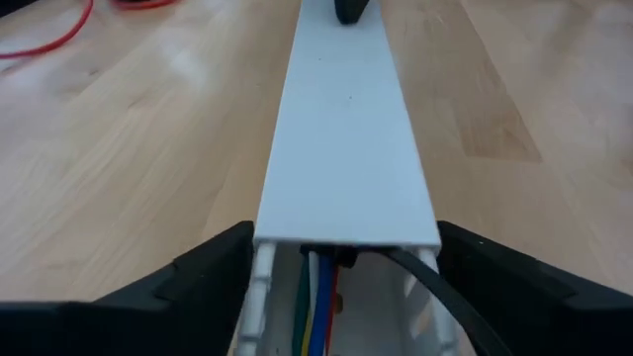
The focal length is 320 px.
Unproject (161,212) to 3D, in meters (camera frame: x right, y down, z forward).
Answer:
(-0.076, 0.015, 0.153)

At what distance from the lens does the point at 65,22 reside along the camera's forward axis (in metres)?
0.312

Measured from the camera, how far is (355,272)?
0.434ft

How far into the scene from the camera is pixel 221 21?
12.42 inches

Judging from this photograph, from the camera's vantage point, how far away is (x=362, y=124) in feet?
0.398

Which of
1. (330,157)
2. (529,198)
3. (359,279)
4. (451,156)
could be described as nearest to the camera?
(330,157)

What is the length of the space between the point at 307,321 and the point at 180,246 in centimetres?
6.9

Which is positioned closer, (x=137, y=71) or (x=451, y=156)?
(x=451, y=156)

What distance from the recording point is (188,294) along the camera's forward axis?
0.206 ft

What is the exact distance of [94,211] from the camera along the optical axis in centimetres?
15.3

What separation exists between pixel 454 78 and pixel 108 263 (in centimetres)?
24.7

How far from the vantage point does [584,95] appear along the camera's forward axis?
0.227 metres

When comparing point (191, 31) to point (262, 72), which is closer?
point (262, 72)

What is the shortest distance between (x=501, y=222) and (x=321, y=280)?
0.101 m

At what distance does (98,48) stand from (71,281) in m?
0.231

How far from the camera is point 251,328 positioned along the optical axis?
0.252 feet

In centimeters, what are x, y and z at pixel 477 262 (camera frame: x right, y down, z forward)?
(4.1, 2.1, 8.2)

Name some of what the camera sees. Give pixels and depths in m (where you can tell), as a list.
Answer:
- black lead [439,297]: 0.075 m
- cables [318,303]
